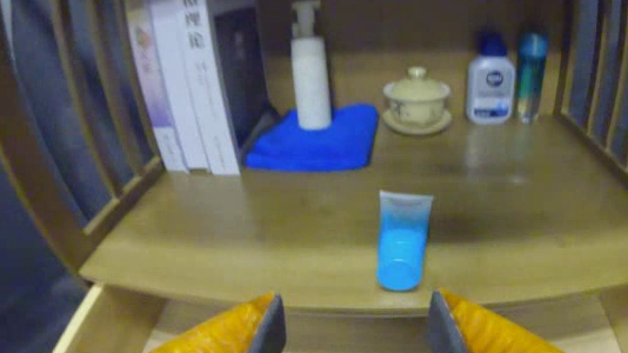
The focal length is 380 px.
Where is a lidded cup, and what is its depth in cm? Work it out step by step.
Pixel: (416, 100)
Edges: (383, 101), (448, 101)
Size in the image = 448 − 383 = 65 px
True size ≈ 7.9 cm
Distance from the camera = focal length × true size ÷ size in the image = 380 × 7.9 ÷ 65 = 46.2 cm
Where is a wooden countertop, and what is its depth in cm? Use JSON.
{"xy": [543, 227], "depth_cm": 29.2}
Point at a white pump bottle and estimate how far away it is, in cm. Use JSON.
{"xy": [309, 68], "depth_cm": 46.4}
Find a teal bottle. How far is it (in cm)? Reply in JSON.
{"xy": [532, 72], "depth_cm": 47.4}
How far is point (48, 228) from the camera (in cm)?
22.3
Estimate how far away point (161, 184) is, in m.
0.394
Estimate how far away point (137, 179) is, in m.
0.368
